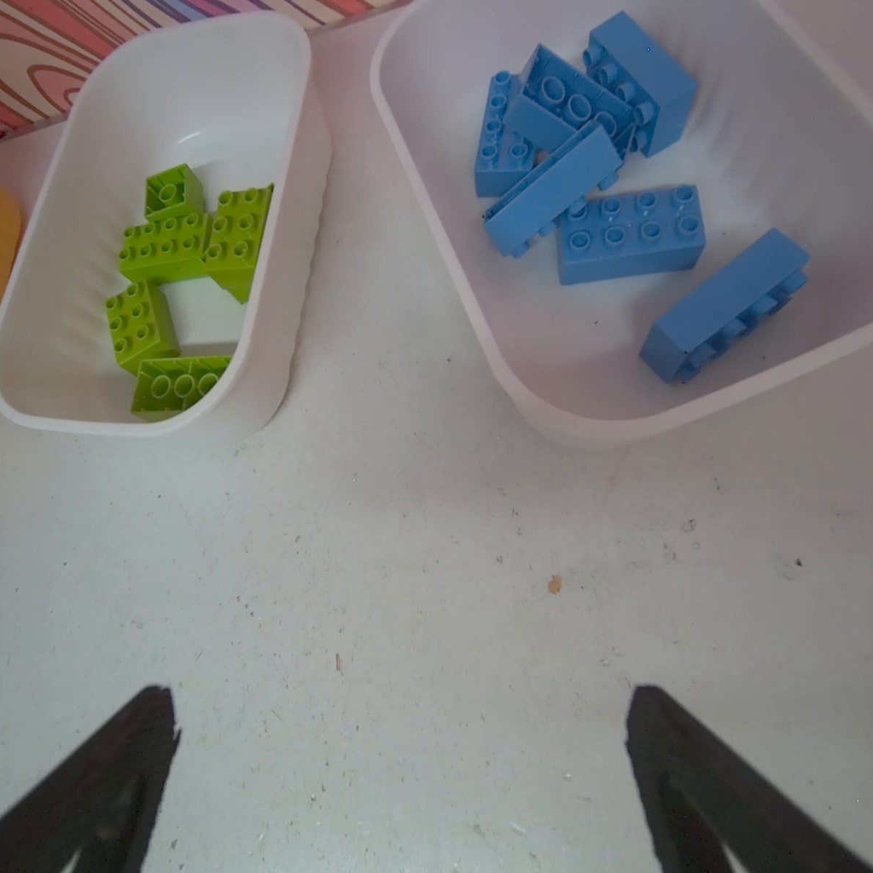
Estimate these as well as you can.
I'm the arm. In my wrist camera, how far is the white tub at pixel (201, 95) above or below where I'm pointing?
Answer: Up: 131 mm.
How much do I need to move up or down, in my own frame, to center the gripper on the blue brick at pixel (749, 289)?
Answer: Up: 46 mm.
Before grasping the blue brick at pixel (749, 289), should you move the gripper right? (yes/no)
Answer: Yes.
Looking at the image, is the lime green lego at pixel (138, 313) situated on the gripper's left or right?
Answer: Left.
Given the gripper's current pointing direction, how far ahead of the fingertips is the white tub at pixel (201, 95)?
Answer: 336 mm.
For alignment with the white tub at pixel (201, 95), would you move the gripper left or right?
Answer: Left.
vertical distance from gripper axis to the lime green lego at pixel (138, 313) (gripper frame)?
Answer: Up: 13 mm.
